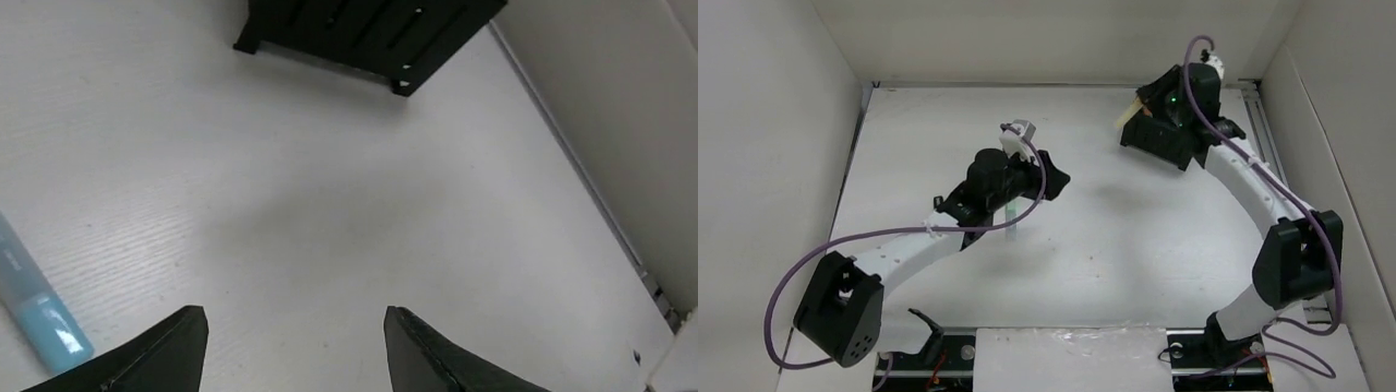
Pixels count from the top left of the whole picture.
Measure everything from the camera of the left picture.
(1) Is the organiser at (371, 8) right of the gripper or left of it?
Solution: right
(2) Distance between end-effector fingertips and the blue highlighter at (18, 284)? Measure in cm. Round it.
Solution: 19
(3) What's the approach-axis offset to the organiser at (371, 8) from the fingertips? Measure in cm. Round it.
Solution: 31
